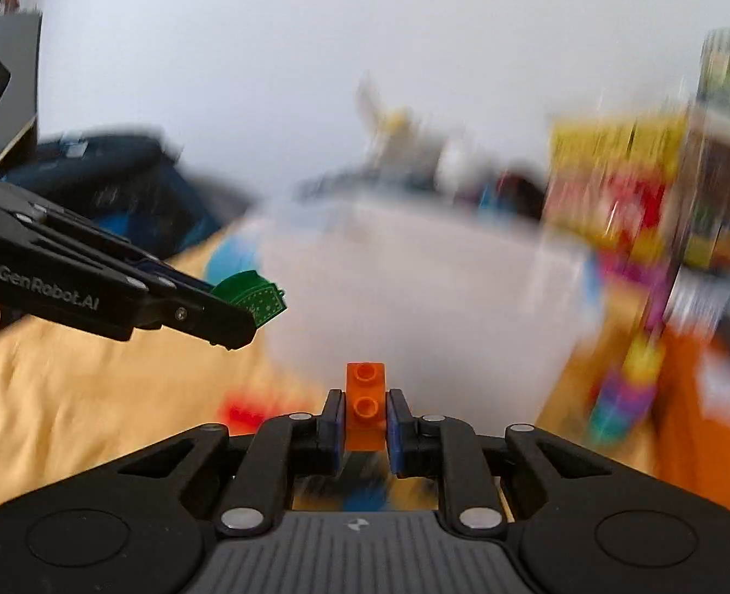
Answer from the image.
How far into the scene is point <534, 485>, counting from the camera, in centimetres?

6.6 centimetres

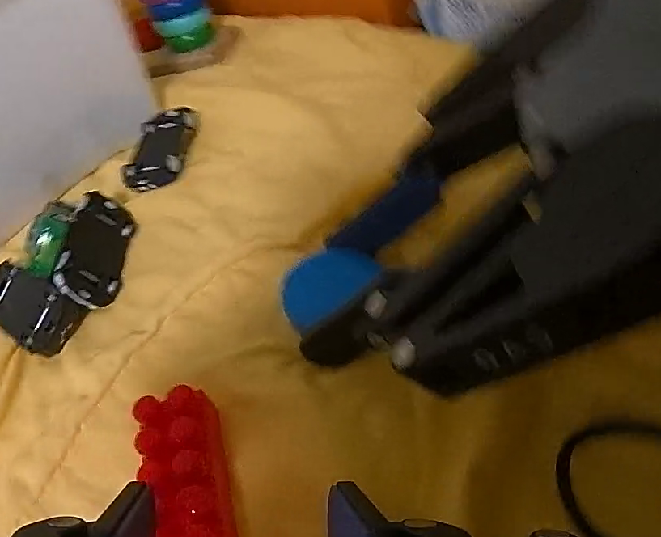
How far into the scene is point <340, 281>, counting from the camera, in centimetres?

21.7 centimetres

